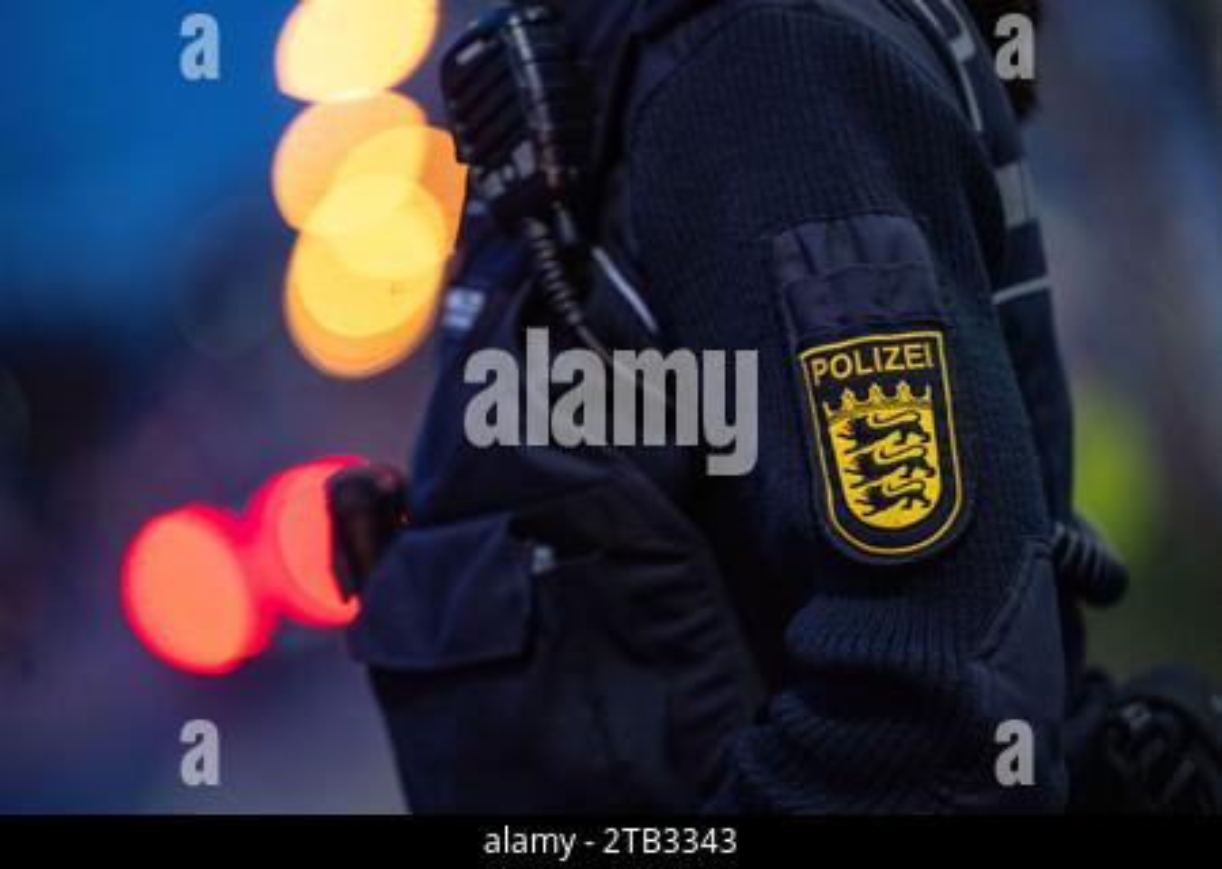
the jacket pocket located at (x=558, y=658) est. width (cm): 17
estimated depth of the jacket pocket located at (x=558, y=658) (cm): 98
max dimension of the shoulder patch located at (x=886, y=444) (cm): 9
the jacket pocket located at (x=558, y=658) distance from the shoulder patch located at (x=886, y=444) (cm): 21
